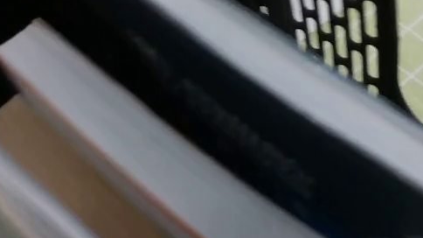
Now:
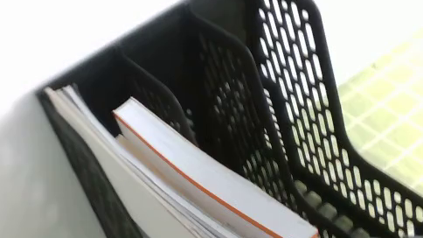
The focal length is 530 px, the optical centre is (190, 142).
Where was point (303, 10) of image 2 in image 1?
out of view
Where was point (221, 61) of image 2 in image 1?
out of view
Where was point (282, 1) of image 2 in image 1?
out of view
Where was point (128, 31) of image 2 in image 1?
out of view
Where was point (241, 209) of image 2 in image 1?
out of view
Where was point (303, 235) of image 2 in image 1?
out of view
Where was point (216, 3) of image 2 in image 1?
out of view
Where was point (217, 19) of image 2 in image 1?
out of view
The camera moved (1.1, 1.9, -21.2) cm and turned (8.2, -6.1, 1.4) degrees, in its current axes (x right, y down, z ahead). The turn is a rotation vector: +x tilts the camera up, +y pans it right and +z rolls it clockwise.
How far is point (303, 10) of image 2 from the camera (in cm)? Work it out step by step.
Same point in image 1: out of view, so can't triangulate
Depth ~ 51.0 cm
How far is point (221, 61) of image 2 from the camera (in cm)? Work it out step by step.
Same point in image 1: out of view, so can't triangulate
Depth ~ 52.1 cm
